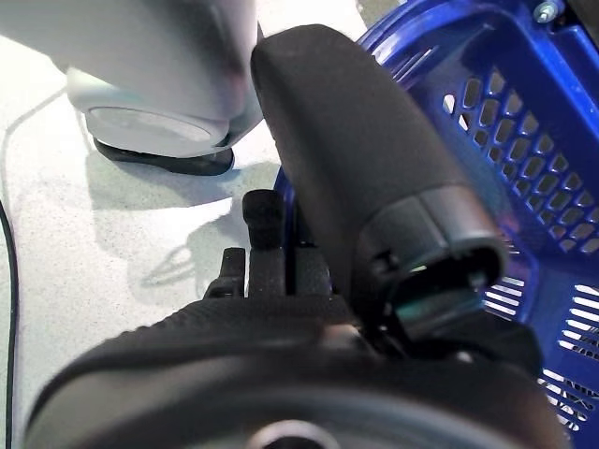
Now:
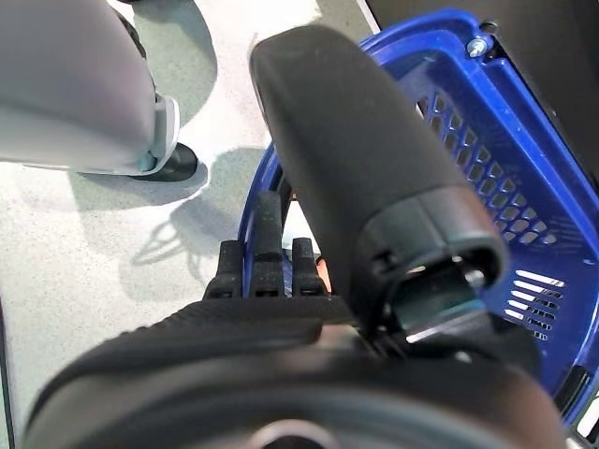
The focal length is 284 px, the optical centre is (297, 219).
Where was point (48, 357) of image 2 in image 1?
[58, 353]
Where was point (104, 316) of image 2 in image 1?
[121, 313]
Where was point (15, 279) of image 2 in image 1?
[37, 265]
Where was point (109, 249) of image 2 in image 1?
[135, 241]
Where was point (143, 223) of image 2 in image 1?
[172, 217]
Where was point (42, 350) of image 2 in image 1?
[53, 344]
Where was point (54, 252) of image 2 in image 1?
[80, 240]
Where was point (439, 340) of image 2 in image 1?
on the gripper
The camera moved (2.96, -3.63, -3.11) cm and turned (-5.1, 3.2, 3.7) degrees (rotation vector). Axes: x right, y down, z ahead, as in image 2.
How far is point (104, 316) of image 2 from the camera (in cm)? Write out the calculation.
Same point in image 1: (121, 313)
Lens distortion: small
Without the rotation = (121, 313) rotated by (5.1, -3.2, -3.7) degrees = (109, 300)
Parallax in y = 300 − 316 = -16 px
Pixels from centre = 300 − 219 = 81 px
Depth = (focal length × move down − pixels from centre × move ahead) / parallax = (284 × (-3.63) − 81 × (-3.11)) / (-16) = (-1030.92 − (-251.91)) / (-16) = -779.01 / (-16) = 48.7 cm
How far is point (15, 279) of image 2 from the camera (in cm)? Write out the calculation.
Same point in image 1: (37, 265)
Lens distortion: small
Without the rotation = (37, 265) rotated by (5.1, -3.2, -3.7) degrees = (13, 259)
Parallax in y = 259 − 279 = -20 px
Pixels from centre = 259 − 219 = 40 px
Depth = (focal length × move down − pixels from centre × move ahead) / parallax = (284 × (-3.63) − 40 × (-3.11)) / (-20) = (-1030.92 − (-124.4)) / (-20) = -906.52 / (-20) = 45.3 cm
